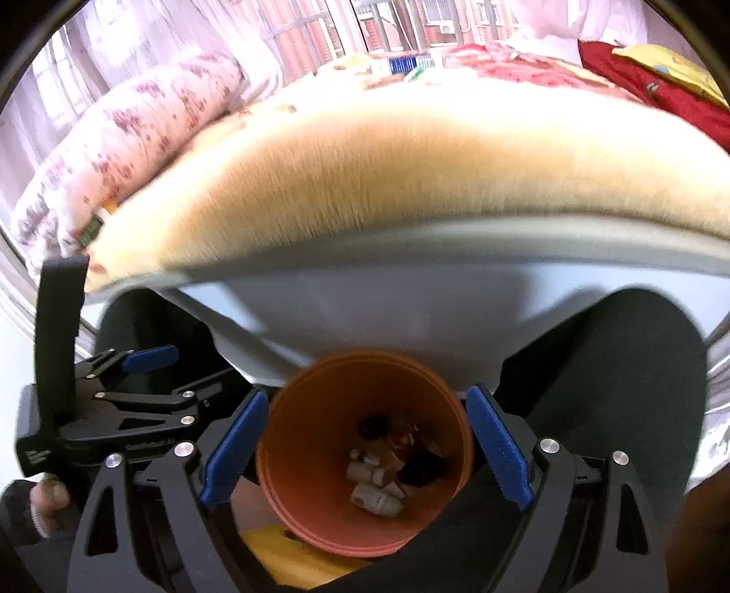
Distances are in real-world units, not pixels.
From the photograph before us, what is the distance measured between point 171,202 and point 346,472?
0.484 m

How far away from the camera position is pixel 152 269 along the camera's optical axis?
0.203 m

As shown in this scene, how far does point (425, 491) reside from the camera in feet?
1.349

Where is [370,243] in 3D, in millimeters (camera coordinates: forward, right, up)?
(166, 2, 44)

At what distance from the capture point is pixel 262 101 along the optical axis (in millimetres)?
519

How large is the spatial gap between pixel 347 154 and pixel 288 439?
338 mm

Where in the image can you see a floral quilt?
(114, 151)

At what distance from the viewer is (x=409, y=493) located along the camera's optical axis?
420 millimetres

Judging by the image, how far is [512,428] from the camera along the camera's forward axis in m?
0.079

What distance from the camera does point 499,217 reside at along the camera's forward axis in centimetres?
13.3

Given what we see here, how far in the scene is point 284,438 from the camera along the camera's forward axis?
33.1 centimetres

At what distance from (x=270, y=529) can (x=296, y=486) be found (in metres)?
0.115

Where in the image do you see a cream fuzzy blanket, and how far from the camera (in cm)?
(388, 164), 11.9 cm

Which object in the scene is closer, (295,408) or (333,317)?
(333,317)

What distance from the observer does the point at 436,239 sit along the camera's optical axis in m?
0.155

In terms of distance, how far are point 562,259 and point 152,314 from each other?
1.227 feet

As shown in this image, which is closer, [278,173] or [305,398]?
[278,173]

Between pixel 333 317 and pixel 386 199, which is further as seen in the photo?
pixel 333 317

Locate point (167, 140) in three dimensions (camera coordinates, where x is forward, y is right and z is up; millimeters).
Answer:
(380, -413, 363)
